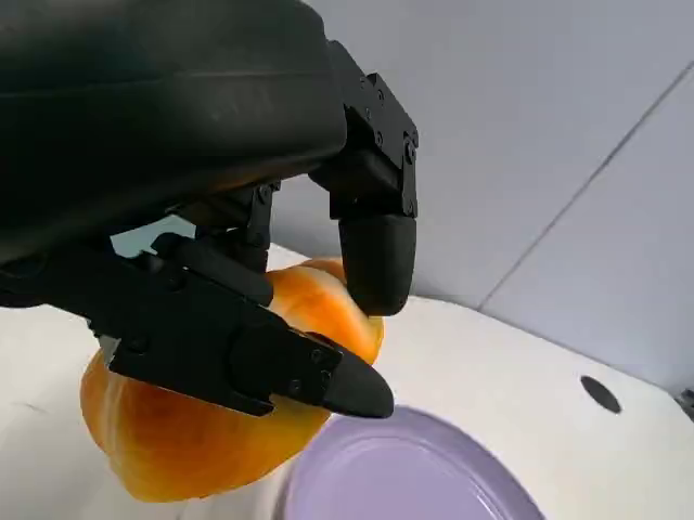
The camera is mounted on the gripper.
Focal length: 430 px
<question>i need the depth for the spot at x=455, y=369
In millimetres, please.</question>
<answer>422 mm.</answer>
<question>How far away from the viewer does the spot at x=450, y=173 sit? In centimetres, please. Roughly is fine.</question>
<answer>43 cm.</answer>
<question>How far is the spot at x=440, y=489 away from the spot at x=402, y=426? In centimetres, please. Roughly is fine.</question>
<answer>5 cm.</answer>
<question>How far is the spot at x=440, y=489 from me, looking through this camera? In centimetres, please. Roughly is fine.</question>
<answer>29 cm.</answer>
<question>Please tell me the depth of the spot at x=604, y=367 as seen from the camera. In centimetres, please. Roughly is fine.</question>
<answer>58 cm.</answer>
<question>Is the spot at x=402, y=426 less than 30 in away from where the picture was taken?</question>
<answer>Yes.</answer>
